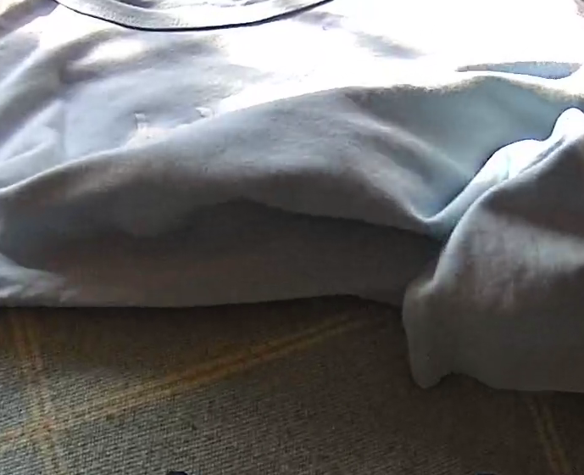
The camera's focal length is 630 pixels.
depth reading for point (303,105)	0.197 meters
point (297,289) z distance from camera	0.208 meters
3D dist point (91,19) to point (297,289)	0.194 meters
